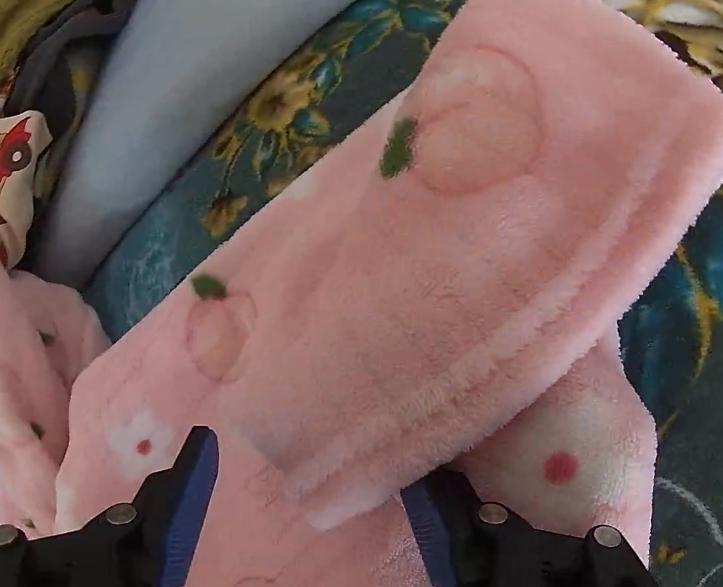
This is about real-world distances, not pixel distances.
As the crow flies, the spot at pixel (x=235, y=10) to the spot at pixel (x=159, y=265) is sixteen centimetres.
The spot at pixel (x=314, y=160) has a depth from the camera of eighteen centimetres.
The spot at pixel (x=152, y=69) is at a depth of twenty centimetres.
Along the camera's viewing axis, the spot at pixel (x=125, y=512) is seven centimetres out.
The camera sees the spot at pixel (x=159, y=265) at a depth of twenty-two centimetres.
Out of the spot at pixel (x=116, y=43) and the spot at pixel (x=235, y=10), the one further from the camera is the spot at pixel (x=116, y=43).
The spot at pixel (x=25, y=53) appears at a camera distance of twenty centimetres.
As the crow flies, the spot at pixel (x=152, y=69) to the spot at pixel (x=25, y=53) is fourteen centimetres.
